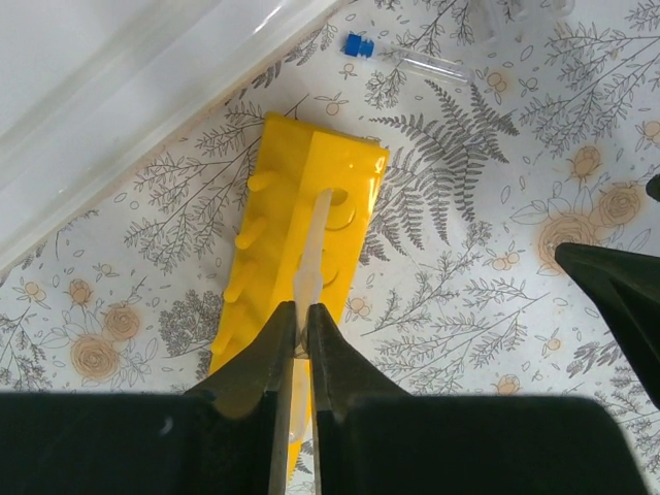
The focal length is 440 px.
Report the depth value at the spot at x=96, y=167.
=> It's about 6.2 inches away.
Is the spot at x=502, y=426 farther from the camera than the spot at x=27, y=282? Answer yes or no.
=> No
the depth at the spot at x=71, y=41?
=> Roughly 5.7 inches.
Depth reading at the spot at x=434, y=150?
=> That's 12.0 inches.
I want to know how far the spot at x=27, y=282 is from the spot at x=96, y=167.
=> Just about 9.2 inches.
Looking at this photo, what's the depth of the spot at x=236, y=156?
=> Looks like 12.0 inches.
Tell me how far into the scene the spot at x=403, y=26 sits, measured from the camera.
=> About 11.3 inches.
